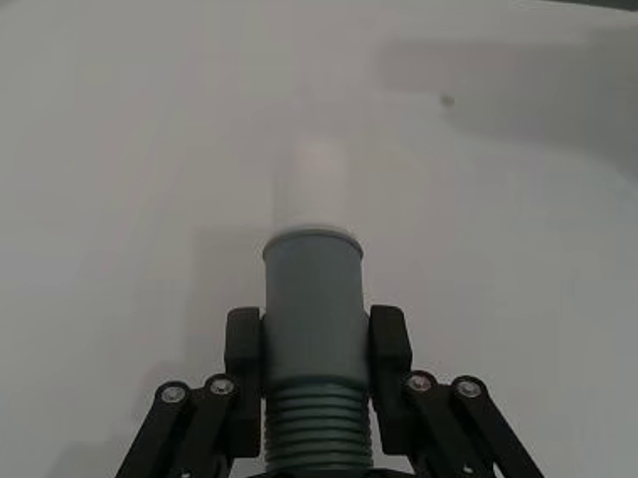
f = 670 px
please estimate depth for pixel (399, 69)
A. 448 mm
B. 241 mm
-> B. 241 mm
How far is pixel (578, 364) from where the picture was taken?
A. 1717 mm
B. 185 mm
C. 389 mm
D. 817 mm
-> B. 185 mm
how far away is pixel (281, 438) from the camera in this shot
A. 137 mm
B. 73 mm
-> A. 137 mm
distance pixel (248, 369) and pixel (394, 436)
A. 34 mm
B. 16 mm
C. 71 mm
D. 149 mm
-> A. 34 mm
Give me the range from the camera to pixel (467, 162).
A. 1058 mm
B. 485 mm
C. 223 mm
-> C. 223 mm
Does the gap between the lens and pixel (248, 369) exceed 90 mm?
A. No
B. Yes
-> B. Yes
